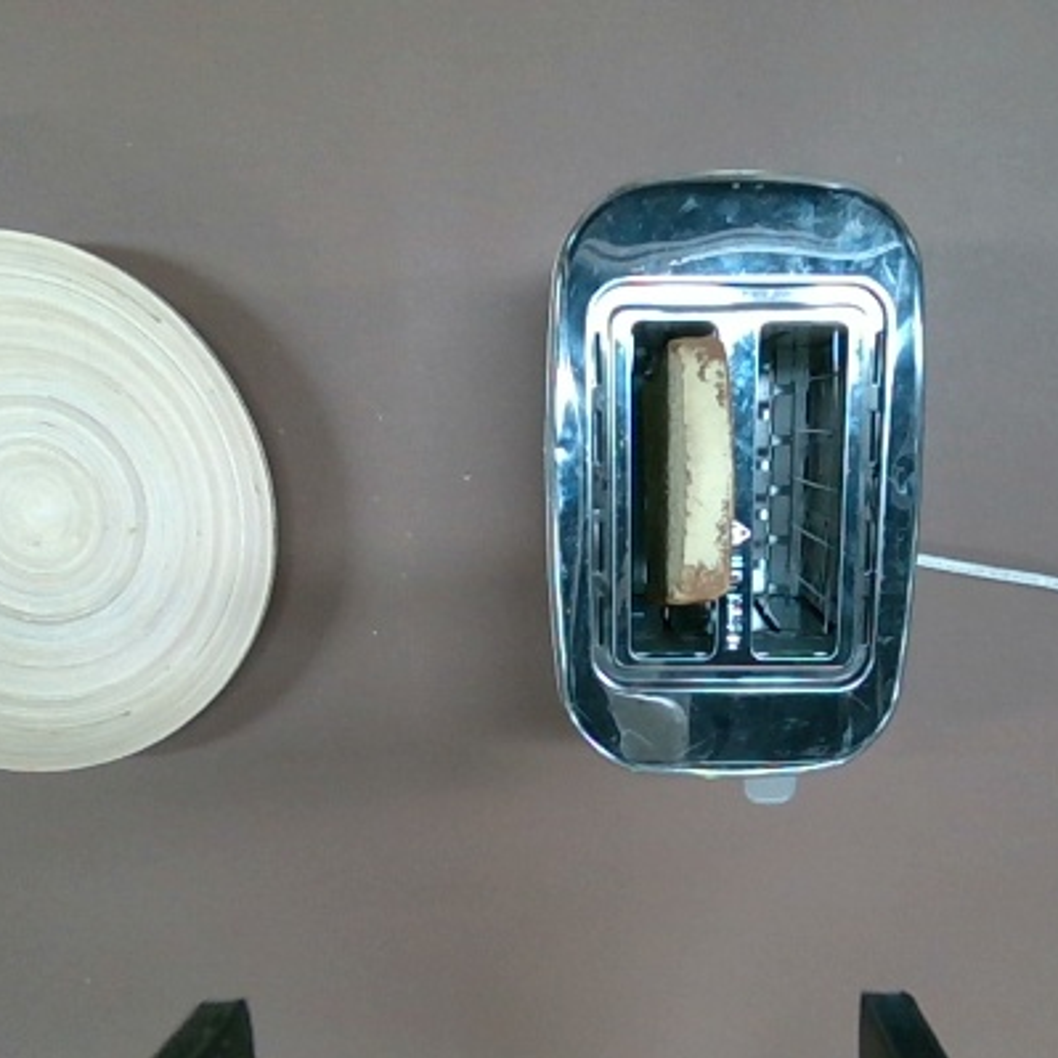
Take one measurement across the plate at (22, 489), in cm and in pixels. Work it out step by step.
Actual size ≈ 30.2 cm
Opposite edges: (23, 234), (23, 770)
Size in pixels = 770 − 234 = 536 px
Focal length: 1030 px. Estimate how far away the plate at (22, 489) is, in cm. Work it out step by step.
Depth = focal length × actual size ÷ size in pixels = 1030 × 30.2 ÷ 536 = 58.0 cm
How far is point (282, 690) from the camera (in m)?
0.630
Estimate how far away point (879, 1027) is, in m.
0.150
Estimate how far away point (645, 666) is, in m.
0.440
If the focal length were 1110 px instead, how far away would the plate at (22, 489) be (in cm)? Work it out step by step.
Depth = focal length × actual size ÷ size in pixels = 1110 × 30.2 ÷ 536 = 62.5 cm
